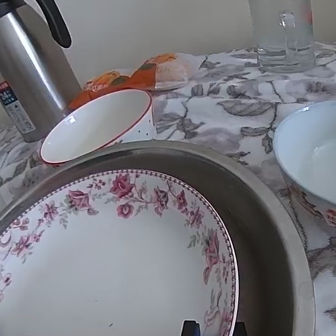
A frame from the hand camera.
From where the camera sits, does pixel 172,195 lie nearer than the steel thermos at 22,56? Answer yes or no.
Answer: Yes
From where the camera sits, does the rose-patterned plate at 95,283 lie nearer than the strawberry bowl at 101,124? Answer yes or no.
Answer: Yes
From where the camera sits, does pixel 122,284 lie nearer than the round steel tray at 282,237? Answer yes or no.
Answer: No
From where the camera sits, does pixel 102,25 lie nearer than pixel 334,241? Answer yes or no.
Answer: No
From where the camera sits, does pixel 323,26 lie nearer than pixel 220,221? Answer yes or no.
Answer: No
Camera distance of pixel 13,147? Use cm. Reply in plain English.
Answer: By my estimate, pixel 13,147 is 48.8 cm from the camera.
Any idea how far the rose-patterned plate at 95,283 is from the strawberry bowl at 101,124? Use cm. Reply in plain English.
Answer: Measured point to point, the rose-patterned plate at 95,283 and the strawberry bowl at 101,124 are 19.8 cm apart.
